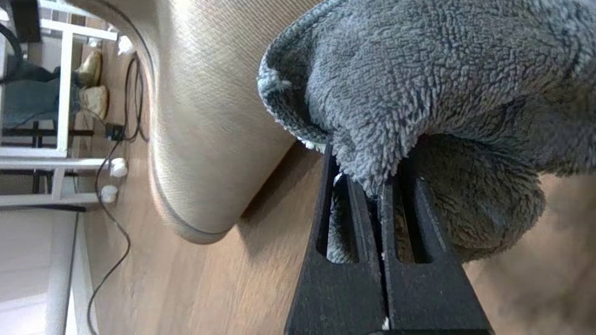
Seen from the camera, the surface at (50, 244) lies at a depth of 2.261 metres.
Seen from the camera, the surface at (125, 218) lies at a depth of 1.246 metres.
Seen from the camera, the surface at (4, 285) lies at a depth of 2.199 metres.
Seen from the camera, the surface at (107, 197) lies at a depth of 1.358 metres.
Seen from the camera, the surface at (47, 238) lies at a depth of 2.247 metres.
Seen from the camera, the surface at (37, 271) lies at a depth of 2.247 metres.
